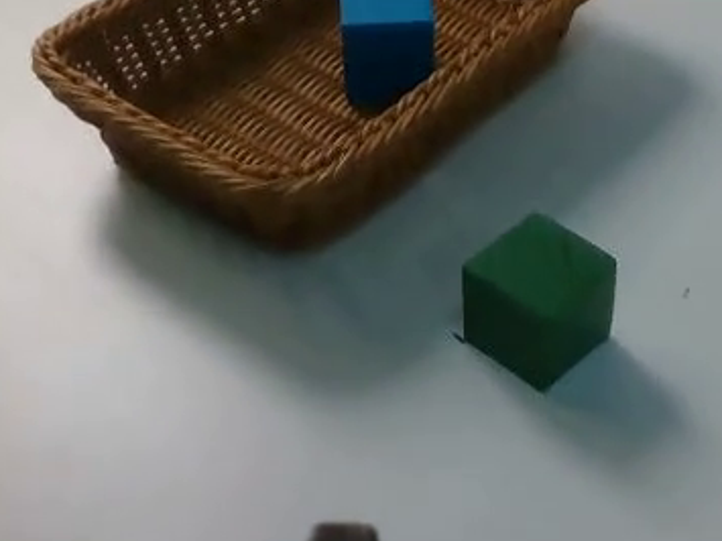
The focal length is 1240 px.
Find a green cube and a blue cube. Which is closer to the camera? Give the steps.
Green cube: pixel (539, 285), depth ≈ 53.4 cm
Blue cube: pixel (385, 7), depth ≈ 66.0 cm
Compare the depths: 53.4 < 66.0
Closer: green cube
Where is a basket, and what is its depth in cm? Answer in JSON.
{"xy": [206, 68], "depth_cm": 71.3}
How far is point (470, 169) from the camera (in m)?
0.666
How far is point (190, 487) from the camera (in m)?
0.525
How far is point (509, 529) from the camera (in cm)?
50.8
